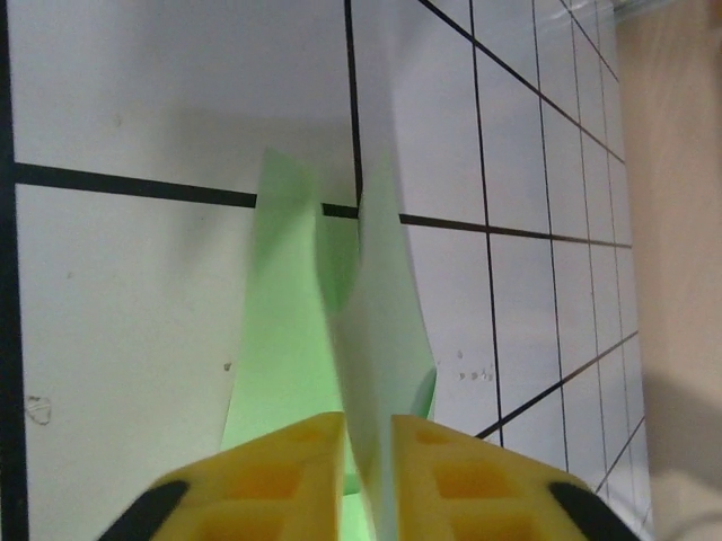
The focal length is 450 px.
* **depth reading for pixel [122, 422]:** 9.3 centimetres.
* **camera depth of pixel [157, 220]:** 10.1 centimetres.
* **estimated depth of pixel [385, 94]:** 17.1 centimetres.
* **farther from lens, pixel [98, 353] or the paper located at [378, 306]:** The paper located at [378, 306].
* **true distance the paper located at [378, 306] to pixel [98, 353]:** 9.1 centimetres.
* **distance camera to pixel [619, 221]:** 48.4 centimetres.
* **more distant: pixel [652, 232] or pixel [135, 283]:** Pixel [652, 232].
